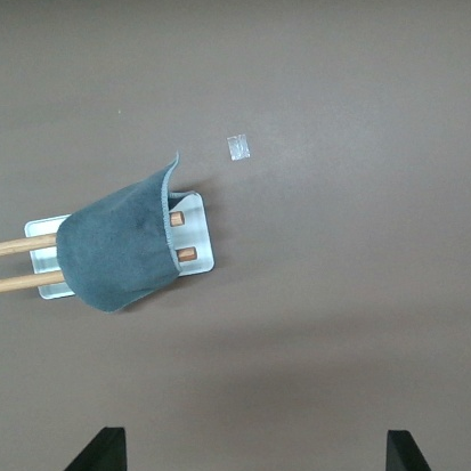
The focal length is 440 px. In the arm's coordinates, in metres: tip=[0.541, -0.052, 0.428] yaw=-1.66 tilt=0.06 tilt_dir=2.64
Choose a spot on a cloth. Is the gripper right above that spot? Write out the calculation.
Cloth: pixel (116, 254)
Spot straight below the gripper: (286, 272)
Error right in the image ≈ -0.170 m
Error up in the image ≈ 0.041 m
Image right, in the arm's axes = (cos(yaw), sin(yaw)) = (cos(-1.66), sin(-1.66)) = (-0.089, -0.996)
Image up, in the arm's axes = (-sin(yaw), cos(yaw)) = (0.996, -0.089)
Move = error right × image right + error up × image up = -0.170 × (-0.089, -0.996) + 0.041 × (0.996, -0.089) = (0.056, 0.166) m
New position = tip + move = (0.541, -0.052) + (0.056, 0.166) = (0.597, 0.114) m
Length of the move = √(0.056² + 0.166²) = 0.175 m
Lined up (within 0.02 m)? 0.175 ≥ 0.02, so no
